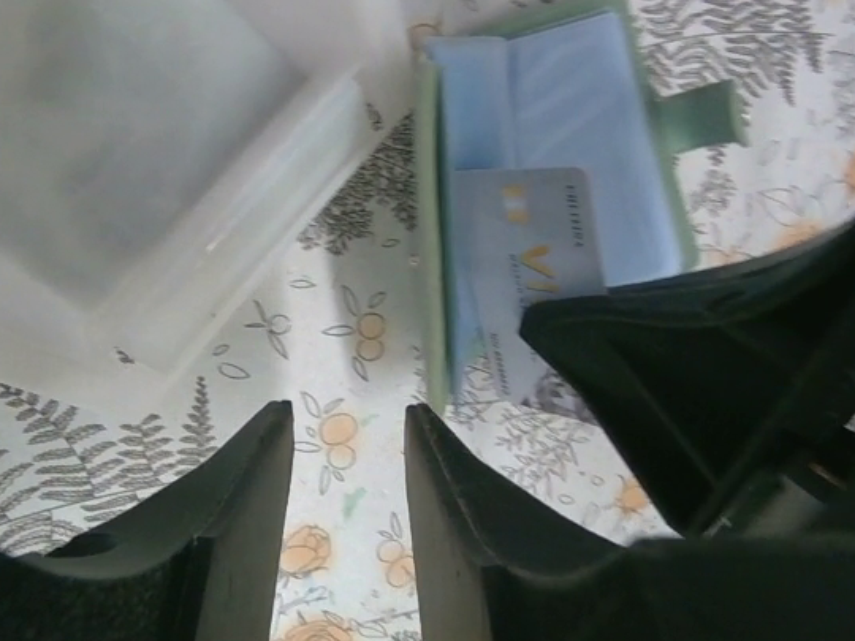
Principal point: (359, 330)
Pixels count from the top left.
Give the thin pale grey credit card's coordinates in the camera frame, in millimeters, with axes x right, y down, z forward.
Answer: 53, -20, 205
